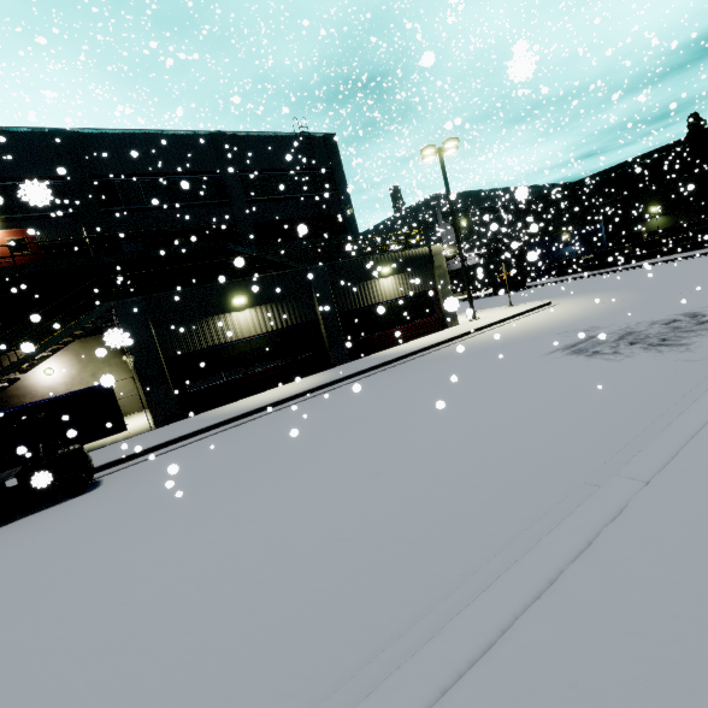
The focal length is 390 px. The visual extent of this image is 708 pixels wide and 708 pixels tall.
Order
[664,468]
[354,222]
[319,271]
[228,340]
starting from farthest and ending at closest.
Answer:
[354,222], [319,271], [228,340], [664,468]

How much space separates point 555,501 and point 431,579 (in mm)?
1907

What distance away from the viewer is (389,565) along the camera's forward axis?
14.2 feet

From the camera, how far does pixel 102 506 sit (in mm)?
8698

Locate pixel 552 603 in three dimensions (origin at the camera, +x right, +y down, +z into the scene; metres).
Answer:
(1.58, 1.99, 2.99)

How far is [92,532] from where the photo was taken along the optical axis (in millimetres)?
7410

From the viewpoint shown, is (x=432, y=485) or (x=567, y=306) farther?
(x=567, y=306)

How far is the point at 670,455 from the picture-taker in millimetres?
4454

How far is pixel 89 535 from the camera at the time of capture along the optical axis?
24.1 ft

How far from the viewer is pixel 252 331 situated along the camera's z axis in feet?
56.3

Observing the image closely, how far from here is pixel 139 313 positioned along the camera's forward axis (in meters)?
14.8

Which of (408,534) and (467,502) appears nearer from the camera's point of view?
(408,534)

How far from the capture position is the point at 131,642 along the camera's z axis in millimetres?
4212

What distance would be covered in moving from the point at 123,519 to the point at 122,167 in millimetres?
21177

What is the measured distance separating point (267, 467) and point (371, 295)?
1350 centimetres

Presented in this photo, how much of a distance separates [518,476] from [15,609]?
7.35m

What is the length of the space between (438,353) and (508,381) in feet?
21.9

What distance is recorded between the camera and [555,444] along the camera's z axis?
19.9ft

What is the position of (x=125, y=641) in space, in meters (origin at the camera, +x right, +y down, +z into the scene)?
(-2.50, 3.16, 4.25)

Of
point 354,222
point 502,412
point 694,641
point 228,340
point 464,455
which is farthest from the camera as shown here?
point 354,222

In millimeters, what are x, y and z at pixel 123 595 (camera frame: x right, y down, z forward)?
(-3033, 3188, 5113)

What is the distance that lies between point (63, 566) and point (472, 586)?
6.63 metres

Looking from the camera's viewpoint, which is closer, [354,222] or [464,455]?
[464,455]
